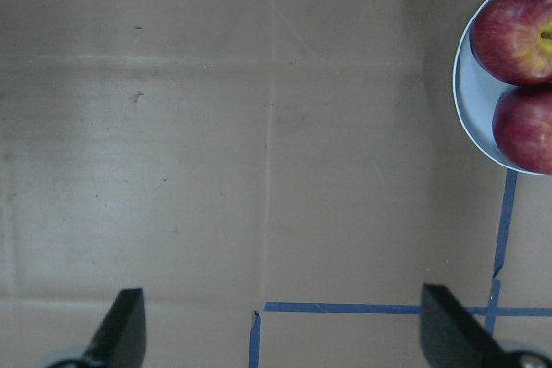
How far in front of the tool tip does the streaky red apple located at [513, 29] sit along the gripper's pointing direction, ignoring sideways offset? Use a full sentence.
For the fingertips to be even with the streaky red apple located at [513, 29], the arm must advance 0.184 meters.
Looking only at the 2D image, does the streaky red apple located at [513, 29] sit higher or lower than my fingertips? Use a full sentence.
The streaky red apple located at [513, 29] is higher in the 2D image.
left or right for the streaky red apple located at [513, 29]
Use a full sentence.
With the gripper as reference, the streaky red apple located at [513, 29] sits to the right.
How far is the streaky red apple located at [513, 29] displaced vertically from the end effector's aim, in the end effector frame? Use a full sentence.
In the gripper frame, the streaky red apple located at [513, 29]'s up/down displacement from the approach line is 0.117 meters up.
